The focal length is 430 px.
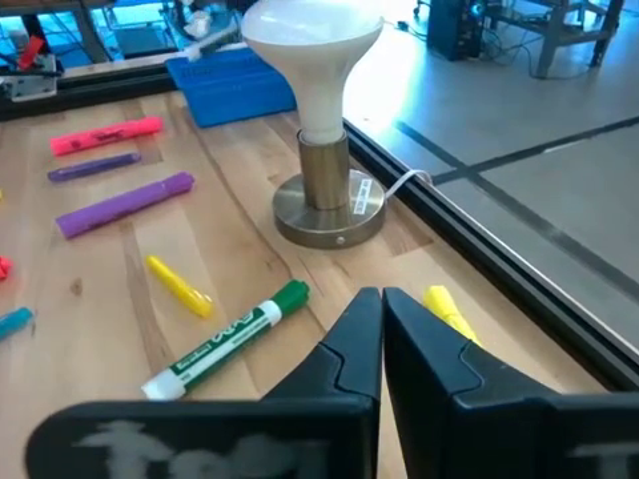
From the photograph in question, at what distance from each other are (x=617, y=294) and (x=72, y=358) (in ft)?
5.38

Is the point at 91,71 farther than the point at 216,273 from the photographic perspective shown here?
Yes

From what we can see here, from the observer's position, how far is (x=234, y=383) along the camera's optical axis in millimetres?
266

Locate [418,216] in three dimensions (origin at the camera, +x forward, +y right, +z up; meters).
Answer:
(0.382, 0.089, 0.021)

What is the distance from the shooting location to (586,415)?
34 millimetres

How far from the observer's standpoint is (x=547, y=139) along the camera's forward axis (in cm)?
228.0

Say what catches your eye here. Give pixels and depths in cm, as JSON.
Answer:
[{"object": "green-capped marker", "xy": [228, 338], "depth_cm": 27.2}, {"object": "small yellow marker", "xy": [176, 285], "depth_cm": 32.0}]

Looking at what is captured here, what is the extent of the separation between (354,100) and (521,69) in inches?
53.30

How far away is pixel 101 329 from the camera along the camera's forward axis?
30.3cm

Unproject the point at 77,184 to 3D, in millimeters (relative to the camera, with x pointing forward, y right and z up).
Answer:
(448, -242, 56)

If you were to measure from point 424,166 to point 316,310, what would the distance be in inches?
75.49

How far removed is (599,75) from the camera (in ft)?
9.77

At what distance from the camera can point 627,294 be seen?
4.648 ft

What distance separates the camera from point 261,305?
11.47 inches

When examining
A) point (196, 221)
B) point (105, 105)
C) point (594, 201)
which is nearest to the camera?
point (196, 221)

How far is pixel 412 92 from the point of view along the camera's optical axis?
9.299 ft

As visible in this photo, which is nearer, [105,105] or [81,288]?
[81,288]

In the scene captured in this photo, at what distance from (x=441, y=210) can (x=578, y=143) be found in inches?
91.52
